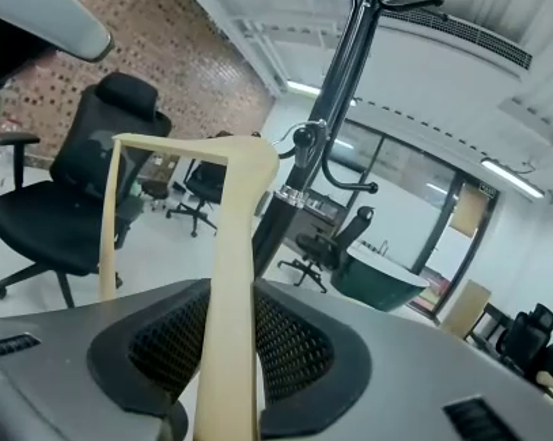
farther from camera: the point at (234, 92) or the point at (152, 221)?
1. the point at (152, 221)
2. the point at (234, 92)
Answer:
2
farther from camera: the point at (396, 182) or the point at (215, 95)?
1. the point at (396, 182)
2. the point at (215, 95)
Answer:
1
farther from camera: the point at (151, 53) or the point at (71, 79)?
1. the point at (71, 79)
2. the point at (151, 53)
Answer:
2
I want to know how far the point at (120, 33) is from the camera.
1. 0.90 metres
2. 1.37 metres
Answer:
2
